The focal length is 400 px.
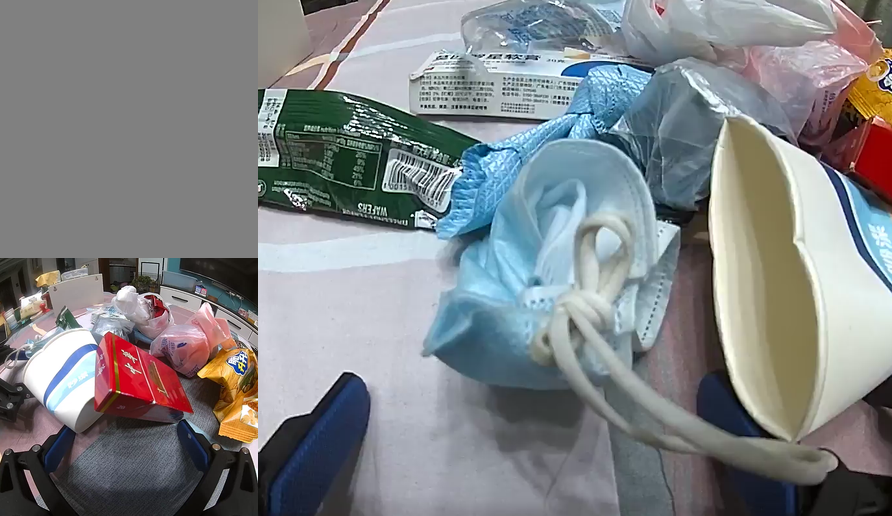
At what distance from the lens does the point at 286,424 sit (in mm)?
69

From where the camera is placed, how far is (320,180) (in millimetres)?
140

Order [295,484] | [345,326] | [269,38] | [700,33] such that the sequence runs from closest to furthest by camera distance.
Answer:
1. [295,484]
2. [345,326]
3. [700,33]
4. [269,38]

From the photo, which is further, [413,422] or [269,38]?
[269,38]

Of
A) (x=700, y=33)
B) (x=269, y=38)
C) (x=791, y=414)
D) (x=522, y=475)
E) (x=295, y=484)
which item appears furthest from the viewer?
(x=269, y=38)

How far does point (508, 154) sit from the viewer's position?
0.462 feet

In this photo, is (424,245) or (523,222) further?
(424,245)

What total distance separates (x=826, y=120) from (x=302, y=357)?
0.267 meters

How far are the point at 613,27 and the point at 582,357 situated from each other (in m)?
0.200

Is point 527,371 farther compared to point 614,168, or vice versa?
point 614,168

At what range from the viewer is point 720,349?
0.127m

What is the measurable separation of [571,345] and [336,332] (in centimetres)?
9.5

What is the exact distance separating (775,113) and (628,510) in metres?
0.144

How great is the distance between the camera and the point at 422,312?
126 millimetres

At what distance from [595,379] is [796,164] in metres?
0.070

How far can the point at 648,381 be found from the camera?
118mm

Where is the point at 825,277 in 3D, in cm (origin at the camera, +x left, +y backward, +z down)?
(-5.5, -7.4, 0.4)

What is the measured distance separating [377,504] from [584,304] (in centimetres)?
8.3

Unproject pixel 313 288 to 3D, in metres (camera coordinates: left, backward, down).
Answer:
(0.097, -0.126, 0.011)

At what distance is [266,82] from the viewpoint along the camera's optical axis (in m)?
0.220

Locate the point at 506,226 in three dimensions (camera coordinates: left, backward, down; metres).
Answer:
(0.021, -0.119, -0.010)

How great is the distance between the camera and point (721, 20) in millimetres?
125

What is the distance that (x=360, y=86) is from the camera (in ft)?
0.707
